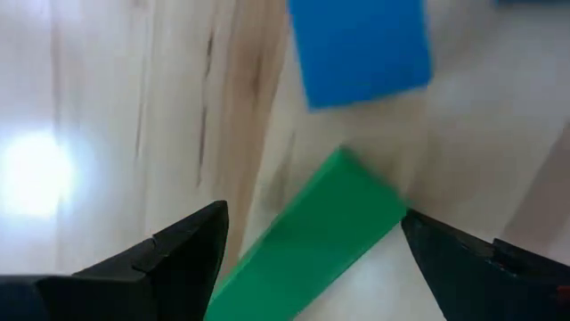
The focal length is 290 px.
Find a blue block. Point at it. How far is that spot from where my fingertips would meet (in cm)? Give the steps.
Where the fingertips would meet: at (314, 213), depth ≈ 11.0 cm
Blue block: at (362, 49), depth ≈ 6.3 cm
Forward = object depth - fingertip depth = 6.3 - 11.0 = -4.7 cm
Right of the fingertips ≈ 0.7 cm
Down from the fingertips ≈ -4.4 cm
Total distance = √(forward² + right² + down²) = √((-4.7)² + 0.7² + (-4.4)²) = 6.5 cm
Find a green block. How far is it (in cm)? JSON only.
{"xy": [347, 209], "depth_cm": 10.0}
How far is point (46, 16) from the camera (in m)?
0.106
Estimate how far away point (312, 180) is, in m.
0.105
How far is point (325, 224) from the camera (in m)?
0.103
